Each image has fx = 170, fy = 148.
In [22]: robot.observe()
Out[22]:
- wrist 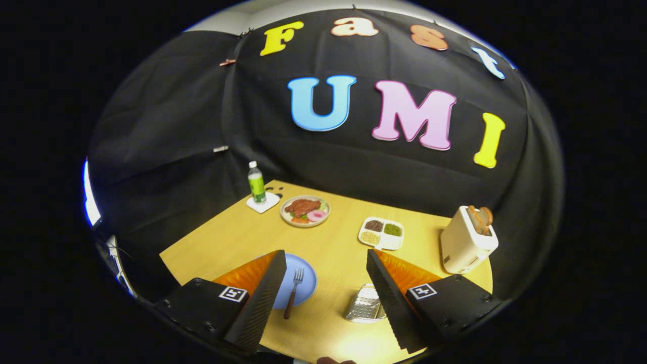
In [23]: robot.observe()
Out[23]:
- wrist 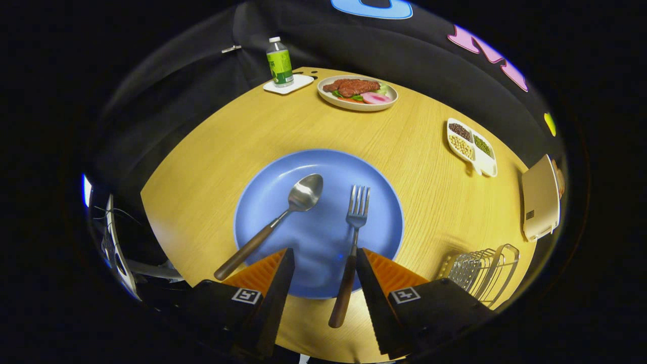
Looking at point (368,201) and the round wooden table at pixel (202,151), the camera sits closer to point (368,201).
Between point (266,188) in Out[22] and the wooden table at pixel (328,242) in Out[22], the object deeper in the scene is point (266,188) in Out[22].
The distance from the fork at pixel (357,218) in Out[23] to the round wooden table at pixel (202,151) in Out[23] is 34.4 centimetres.
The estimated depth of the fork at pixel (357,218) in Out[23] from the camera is 19.0 centimetres.
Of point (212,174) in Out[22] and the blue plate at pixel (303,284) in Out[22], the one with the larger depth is point (212,174) in Out[22].
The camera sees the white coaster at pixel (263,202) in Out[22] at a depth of 69.9 centimetres.
